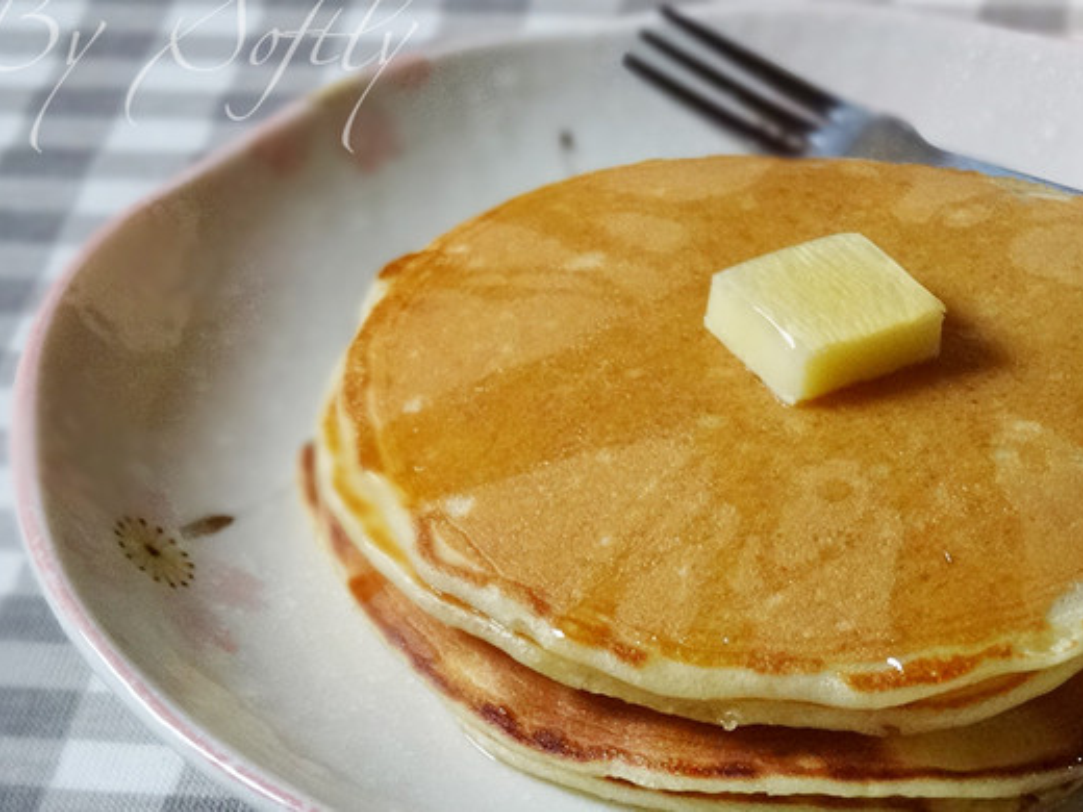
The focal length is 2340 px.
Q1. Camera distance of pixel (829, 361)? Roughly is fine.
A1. Roughly 29cm

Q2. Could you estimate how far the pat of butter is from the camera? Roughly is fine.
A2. Roughly 30cm

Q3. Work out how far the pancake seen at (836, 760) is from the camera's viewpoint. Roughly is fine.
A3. Roughly 28cm

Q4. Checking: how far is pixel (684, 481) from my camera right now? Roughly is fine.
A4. Roughly 29cm

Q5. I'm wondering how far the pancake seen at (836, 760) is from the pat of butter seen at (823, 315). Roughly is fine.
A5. Roughly 6cm

